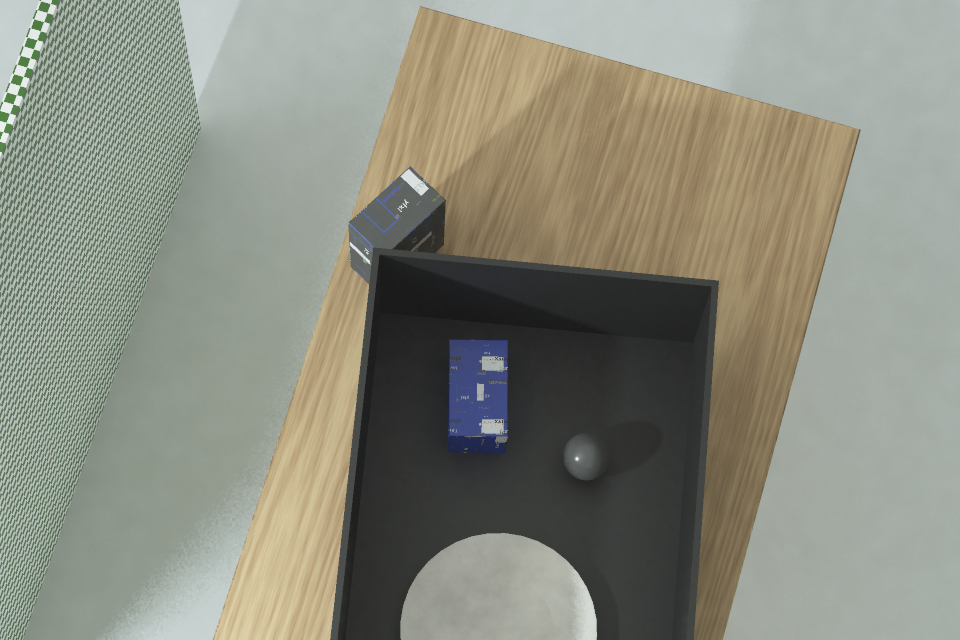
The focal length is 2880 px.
Operator: How far does the surface at (304, 342) sit from the ball @ (586, 456)?
(A) 1.7 ft
(B) 3.0 ft
(C) 1.0 ft
(D) 0.5 ft
Robot: (B)
Operator: i need the depth for the ball @ (586, 456)
(A) 3.5 ft
(B) 11.2 ft
(C) 7.6 ft
(D) 5.2 ft
Robot: (B)
Operator: Say the depth of the surface at (304, 342).
(A) 13.9 ft
(B) 23.0 ft
Robot: (A)
Operator: Checking: how far is the box @ (398, 222) from my camera right now?
(A) 11.1 ft
(B) 6.0 ft
(C) 3.2 ft
(D) 1.7 ft
Robot: (A)
